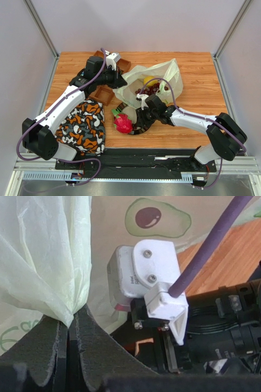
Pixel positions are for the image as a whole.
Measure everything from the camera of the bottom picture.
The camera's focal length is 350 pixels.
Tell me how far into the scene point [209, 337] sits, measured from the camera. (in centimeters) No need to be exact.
29 cm or so.
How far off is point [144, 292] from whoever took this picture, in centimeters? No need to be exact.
Approximately 23 cm.
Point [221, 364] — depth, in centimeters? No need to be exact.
I'd estimate 54 cm.
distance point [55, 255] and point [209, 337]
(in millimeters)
Approximately 202 mm.
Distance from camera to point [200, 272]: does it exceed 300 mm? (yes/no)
yes
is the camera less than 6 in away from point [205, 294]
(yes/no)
no
